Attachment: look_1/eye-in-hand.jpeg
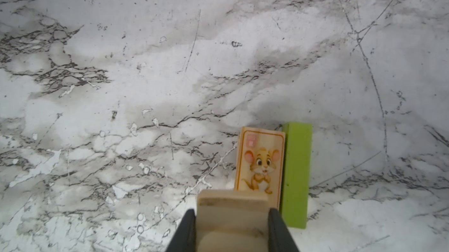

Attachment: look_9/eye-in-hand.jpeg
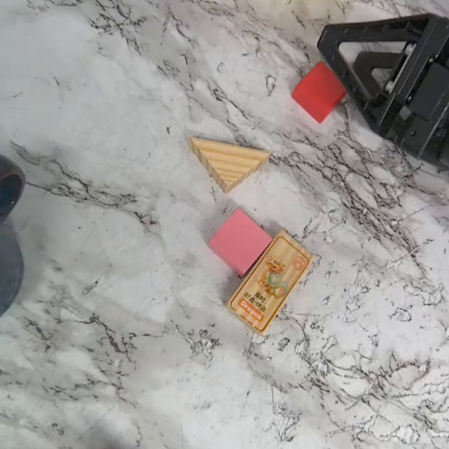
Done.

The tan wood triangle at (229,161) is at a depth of 0.298 metres.
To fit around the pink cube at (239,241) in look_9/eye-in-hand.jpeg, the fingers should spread 0.030 metres.
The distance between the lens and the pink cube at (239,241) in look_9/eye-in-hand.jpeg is 0.288 metres.
